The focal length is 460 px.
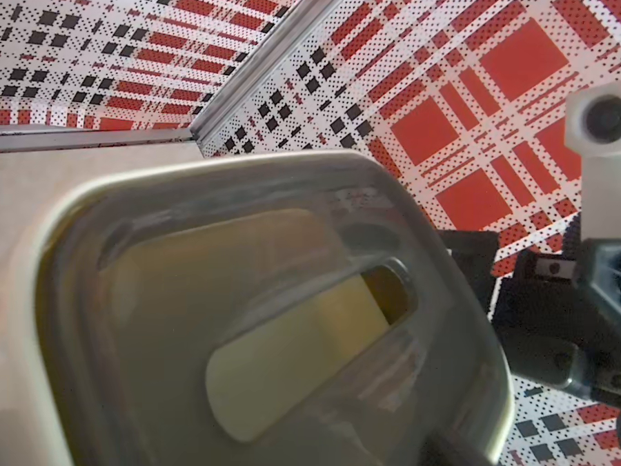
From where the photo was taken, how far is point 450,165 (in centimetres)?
72.0

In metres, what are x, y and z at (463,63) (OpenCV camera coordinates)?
(0.197, -0.217, 0.686)

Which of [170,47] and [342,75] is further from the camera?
[342,75]

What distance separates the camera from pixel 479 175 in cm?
70.5

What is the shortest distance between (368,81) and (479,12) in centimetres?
16.3

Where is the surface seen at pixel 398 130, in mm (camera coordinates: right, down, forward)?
(123, -147, 744)

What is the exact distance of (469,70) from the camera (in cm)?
68.5

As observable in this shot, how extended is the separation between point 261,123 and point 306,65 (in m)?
0.129

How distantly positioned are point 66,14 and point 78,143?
211 millimetres

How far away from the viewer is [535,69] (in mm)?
652

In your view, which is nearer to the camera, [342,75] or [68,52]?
[68,52]

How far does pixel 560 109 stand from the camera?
0.648 metres

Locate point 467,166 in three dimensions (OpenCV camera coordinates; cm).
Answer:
(20.4, -8.9, 71.0)

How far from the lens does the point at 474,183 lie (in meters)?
0.711

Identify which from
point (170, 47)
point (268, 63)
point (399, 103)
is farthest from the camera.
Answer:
point (268, 63)

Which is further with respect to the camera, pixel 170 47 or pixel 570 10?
pixel 170 47

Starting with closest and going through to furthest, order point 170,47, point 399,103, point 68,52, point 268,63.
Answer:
point 68,52
point 170,47
point 399,103
point 268,63

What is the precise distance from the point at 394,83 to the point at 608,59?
0.788 feet

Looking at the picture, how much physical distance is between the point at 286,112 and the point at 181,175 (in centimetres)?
72.4

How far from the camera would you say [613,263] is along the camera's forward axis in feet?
0.560

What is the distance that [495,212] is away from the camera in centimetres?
70.5

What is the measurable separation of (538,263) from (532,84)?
0.439m

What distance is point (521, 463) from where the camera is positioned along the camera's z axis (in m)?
0.752
